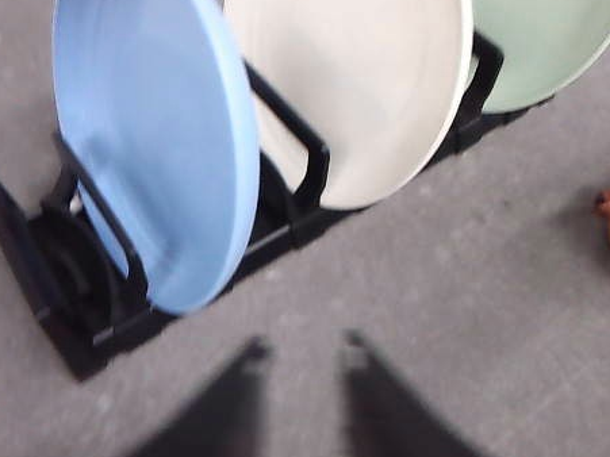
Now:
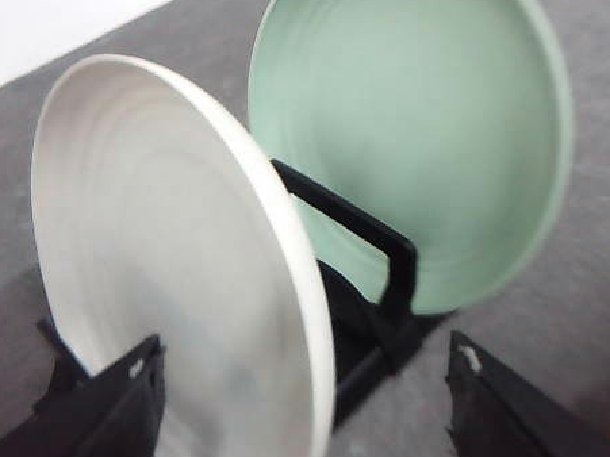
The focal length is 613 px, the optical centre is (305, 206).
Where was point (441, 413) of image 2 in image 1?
[484, 181]
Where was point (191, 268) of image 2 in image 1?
[349, 29]
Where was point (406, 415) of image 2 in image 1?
[459, 179]
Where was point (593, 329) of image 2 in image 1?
[603, 151]
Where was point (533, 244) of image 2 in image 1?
[589, 63]
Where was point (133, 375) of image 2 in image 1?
on the gripper
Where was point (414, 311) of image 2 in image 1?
[482, 109]
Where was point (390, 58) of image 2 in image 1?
out of view
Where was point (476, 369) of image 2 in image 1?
on the gripper
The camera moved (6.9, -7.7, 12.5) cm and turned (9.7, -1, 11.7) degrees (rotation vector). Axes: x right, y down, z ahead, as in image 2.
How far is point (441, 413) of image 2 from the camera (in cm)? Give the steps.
In image 1: (484, 181)
Lens distortion: small
With the camera's turn undone = (484, 181) rotated by (-9.7, 1, -11.7) degrees = (498, 247)
Parallax in y = 247 - 413 = -166 px
Pixels from centre = 247 - 206 = 41 px
Depth = (focal length × move down - pixels from centre × move ahead) / parallax = (613 × (-7.7) - 41 × 12.5) / (-166) = (-4720.1 - 512.5) / (-166) = -5232.6 / (-166) = 31.5 cm
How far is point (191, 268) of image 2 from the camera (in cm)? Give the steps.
In image 1: (349, 29)
Lens distortion: small
With the camera's turn undone = (349, 29) rotated by (-9.7, 1, -11.7) degrees = (333, 130)
Parallax in x = 333 - 191 = 142 px
Pixels from centre = 333 - 305 = 28 px
Depth = (focal length × move right - pixels from centre × move ahead) / parallax = (613 × 6.9 - 28 × 12.5) / 142 = (4229.7 - 350) / 142 = 3879.7 / 142 = 27.3 cm
